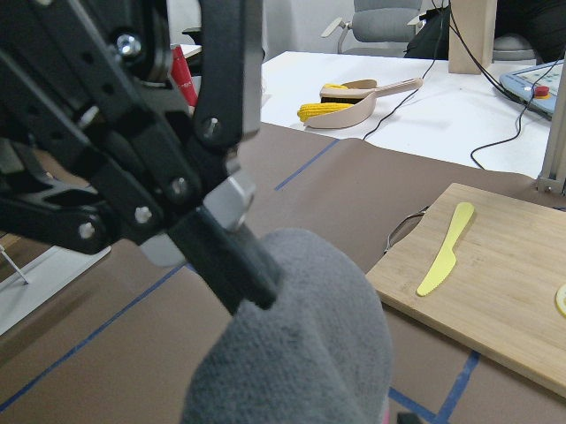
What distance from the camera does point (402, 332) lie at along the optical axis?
1.472 feet

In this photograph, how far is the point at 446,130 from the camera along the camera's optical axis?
0.971 meters

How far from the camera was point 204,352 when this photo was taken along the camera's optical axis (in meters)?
0.483

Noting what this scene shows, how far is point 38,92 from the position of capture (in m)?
0.138

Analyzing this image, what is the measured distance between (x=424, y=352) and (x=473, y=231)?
18.5cm

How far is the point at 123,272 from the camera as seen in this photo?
0.631 metres

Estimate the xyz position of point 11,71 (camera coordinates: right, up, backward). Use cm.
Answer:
(-9.0, 4.6, -13.4)

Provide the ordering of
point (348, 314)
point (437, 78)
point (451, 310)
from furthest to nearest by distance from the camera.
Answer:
point (437, 78) > point (451, 310) > point (348, 314)

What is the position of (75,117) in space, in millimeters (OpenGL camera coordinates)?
(-72, 32, -141)

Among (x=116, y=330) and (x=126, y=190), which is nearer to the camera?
(x=126, y=190)

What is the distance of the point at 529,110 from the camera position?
3.149 ft

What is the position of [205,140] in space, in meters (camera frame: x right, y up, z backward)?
(-0.027, 0.024, -0.141)

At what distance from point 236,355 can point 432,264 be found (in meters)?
0.404

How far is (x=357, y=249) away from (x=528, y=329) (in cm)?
22.2

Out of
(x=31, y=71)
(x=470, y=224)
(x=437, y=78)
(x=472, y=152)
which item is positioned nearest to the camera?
(x=31, y=71)

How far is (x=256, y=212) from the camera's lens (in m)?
0.683

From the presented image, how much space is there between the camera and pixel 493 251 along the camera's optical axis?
49.4 cm

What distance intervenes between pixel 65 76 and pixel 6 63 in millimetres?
18

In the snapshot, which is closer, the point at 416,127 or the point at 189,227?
the point at 189,227

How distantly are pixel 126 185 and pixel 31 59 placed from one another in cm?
5.1

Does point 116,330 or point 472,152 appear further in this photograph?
point 472,152

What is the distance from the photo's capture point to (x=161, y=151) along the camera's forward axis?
0.142 meters

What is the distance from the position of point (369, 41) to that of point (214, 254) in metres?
2.588
